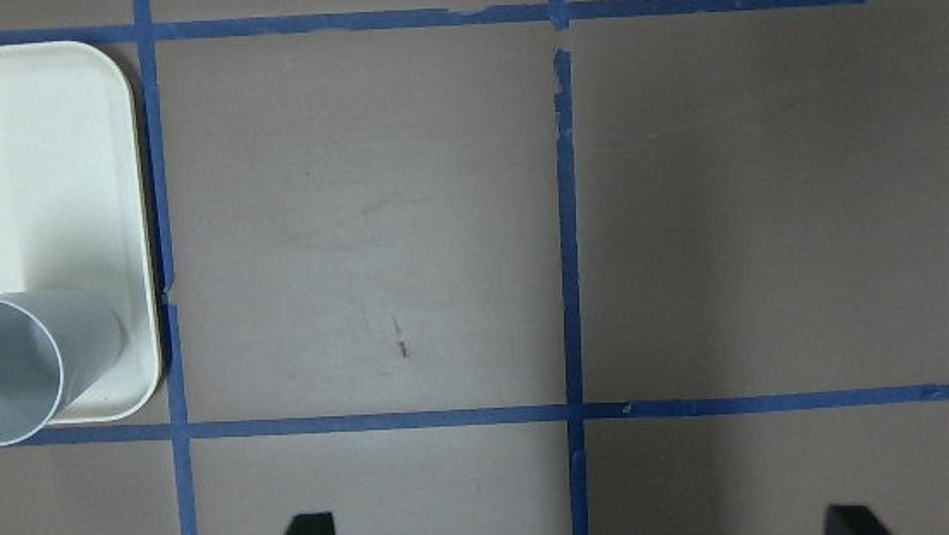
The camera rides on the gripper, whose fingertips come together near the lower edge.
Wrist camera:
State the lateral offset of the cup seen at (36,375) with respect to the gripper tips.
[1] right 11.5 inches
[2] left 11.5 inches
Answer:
2
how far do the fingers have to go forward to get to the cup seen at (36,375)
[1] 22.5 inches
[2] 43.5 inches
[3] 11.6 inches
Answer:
3
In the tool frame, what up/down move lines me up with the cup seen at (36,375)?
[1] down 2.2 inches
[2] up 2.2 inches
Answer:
1
